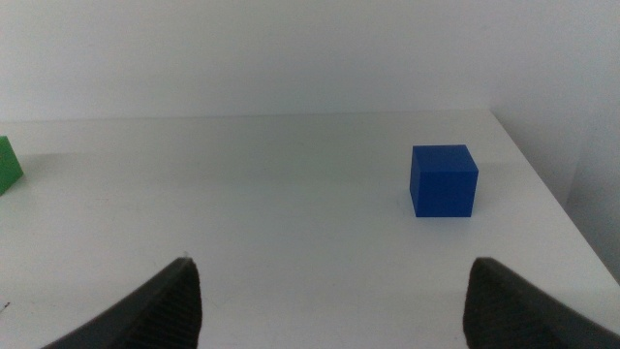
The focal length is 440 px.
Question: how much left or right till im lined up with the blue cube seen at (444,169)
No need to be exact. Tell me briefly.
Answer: 11 cm to the right, roughly.

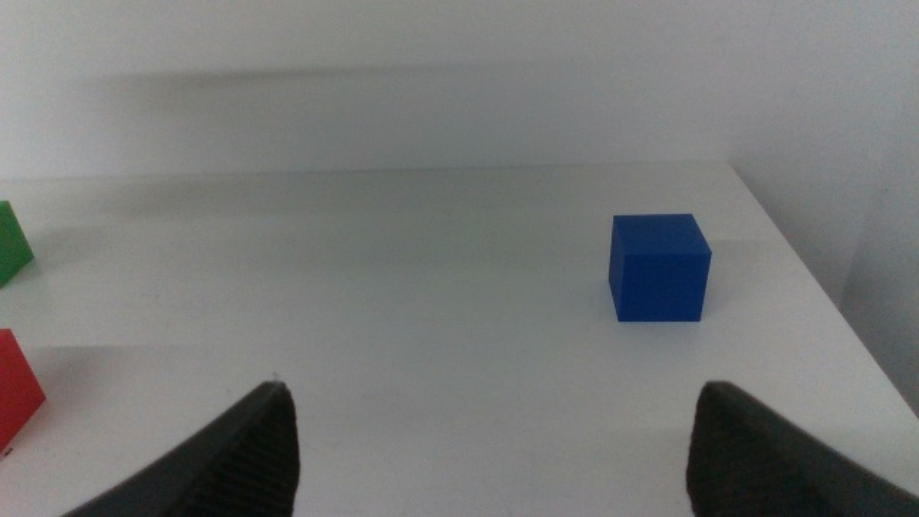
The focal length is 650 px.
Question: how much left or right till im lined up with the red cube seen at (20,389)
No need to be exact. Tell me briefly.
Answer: 25 cm to the left, roughly.

